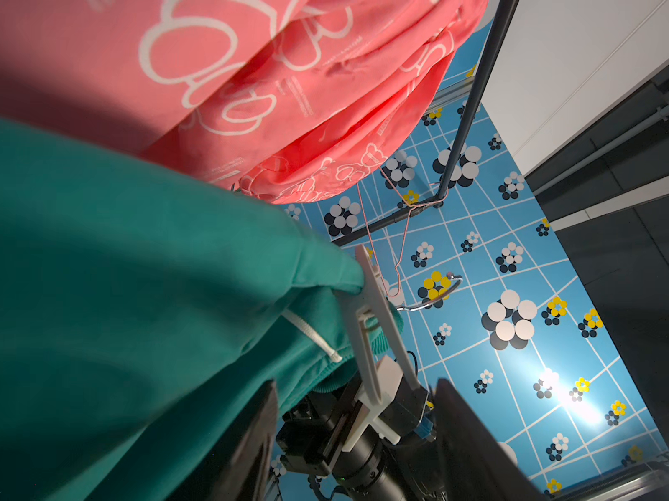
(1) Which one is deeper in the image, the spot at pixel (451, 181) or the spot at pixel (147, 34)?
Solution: spot at pixel (451, 181)
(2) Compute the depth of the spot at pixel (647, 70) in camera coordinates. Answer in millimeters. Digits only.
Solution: 1307
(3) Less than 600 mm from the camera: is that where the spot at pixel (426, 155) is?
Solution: Nope.
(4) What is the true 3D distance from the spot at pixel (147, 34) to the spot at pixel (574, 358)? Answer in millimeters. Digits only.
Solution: 937
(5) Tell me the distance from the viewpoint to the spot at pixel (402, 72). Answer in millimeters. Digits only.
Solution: 191
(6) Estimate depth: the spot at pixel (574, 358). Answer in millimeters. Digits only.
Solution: 677
